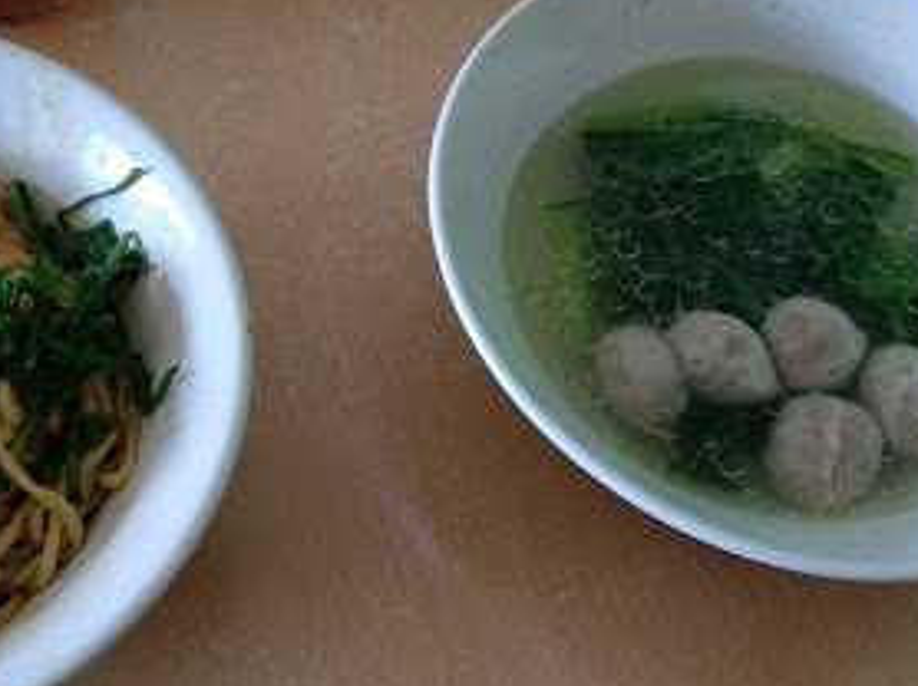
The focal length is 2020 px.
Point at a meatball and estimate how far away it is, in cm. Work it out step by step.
Pixel: (823, 453)
Edges: (767, 476), (876, 430)
Size in the image = √((876 − 767)² + (476 − 430)²) = 118 px
Actual size ≈ 2.7 cm
Distance from the camera = focal length × actual size / size in the image = 2020 × 2.7 / 118 = 46.2 cm
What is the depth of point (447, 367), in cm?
49.6
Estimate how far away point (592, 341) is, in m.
0.488
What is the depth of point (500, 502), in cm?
47.6
